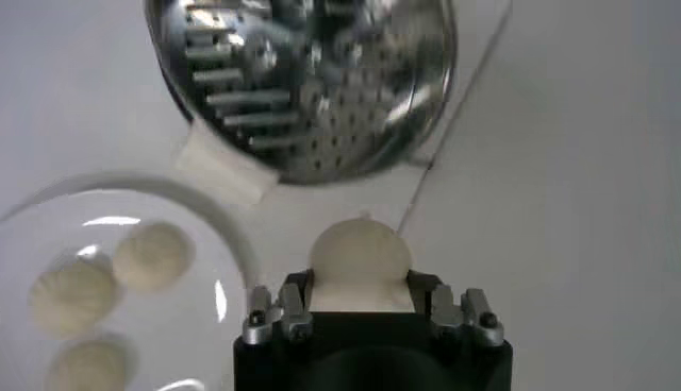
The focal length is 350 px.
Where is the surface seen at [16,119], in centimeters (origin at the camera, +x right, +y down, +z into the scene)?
(-38.8, -9.2, 41.0)

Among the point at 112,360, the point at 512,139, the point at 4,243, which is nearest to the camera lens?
the point at 4,243

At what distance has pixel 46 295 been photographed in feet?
1.379

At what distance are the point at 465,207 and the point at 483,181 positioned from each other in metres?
0.055

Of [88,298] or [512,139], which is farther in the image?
[512,139]

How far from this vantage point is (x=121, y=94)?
450 millimetres

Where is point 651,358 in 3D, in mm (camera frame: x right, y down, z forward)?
(615, 324, 693)

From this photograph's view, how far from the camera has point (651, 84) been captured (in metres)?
0.555

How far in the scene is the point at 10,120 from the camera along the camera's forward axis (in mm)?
408

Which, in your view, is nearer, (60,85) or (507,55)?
(60,85)

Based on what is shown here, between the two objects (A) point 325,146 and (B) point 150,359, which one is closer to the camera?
(A) point 325,146

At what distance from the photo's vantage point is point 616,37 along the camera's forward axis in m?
0.545

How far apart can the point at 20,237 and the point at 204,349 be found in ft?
0.859

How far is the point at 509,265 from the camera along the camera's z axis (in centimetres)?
61.1

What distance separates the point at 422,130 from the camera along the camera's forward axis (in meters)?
0.386

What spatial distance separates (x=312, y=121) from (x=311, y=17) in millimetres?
115

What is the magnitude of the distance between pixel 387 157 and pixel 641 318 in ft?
2.174

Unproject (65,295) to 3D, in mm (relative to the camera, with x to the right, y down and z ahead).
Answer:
(-346, 123, 428)

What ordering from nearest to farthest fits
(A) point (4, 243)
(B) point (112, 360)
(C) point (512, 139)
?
1. (A) point (4, 243)
2. (B) point (112, 360)
3. (C) point (512, 139)

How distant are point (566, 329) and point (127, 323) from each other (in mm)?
748

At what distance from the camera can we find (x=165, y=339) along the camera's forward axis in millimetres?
475

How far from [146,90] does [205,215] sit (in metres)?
0.183

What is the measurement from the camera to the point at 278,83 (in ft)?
1.268
